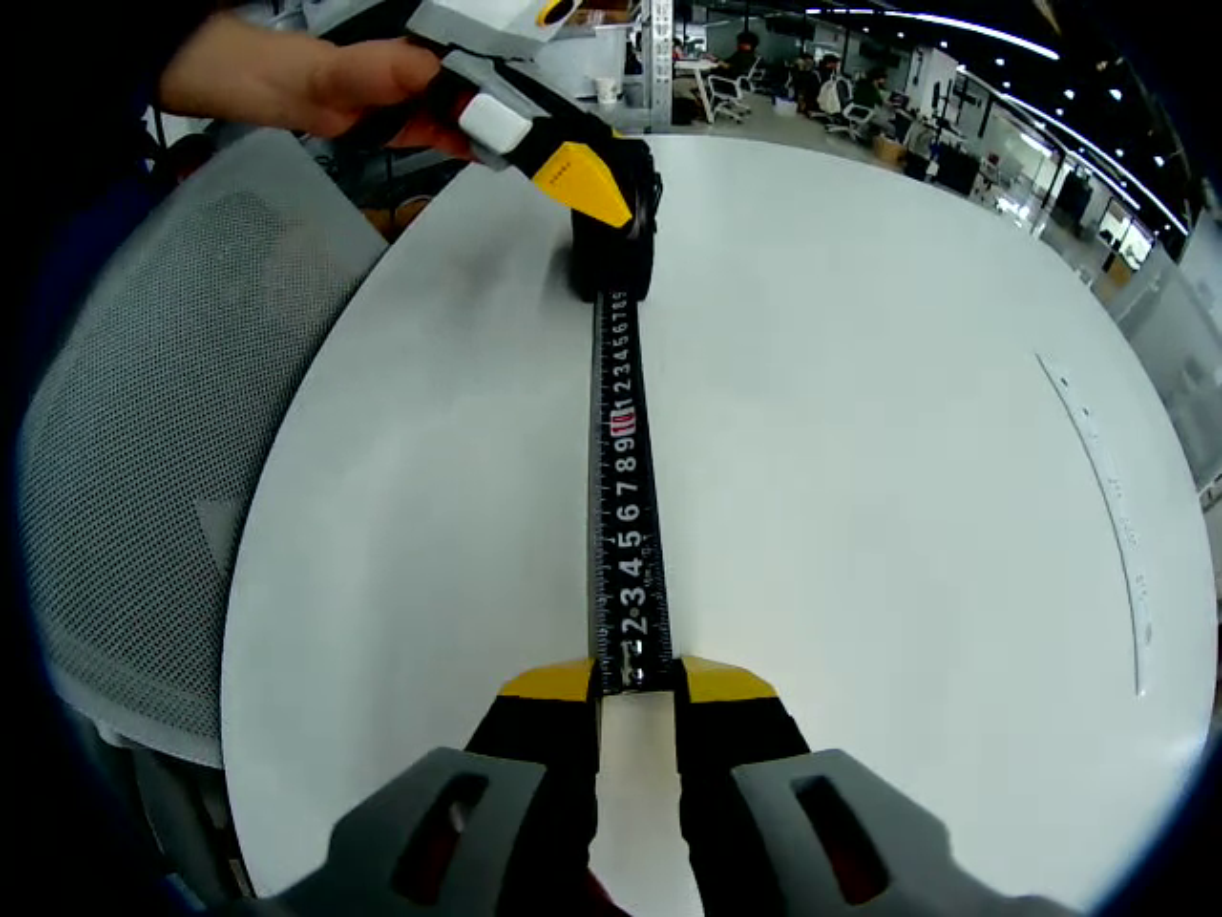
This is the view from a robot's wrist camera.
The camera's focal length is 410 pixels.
- 44 mm of clearance, enough for the tape measure @ (634, 654)? Answer yes or no.
- Yes
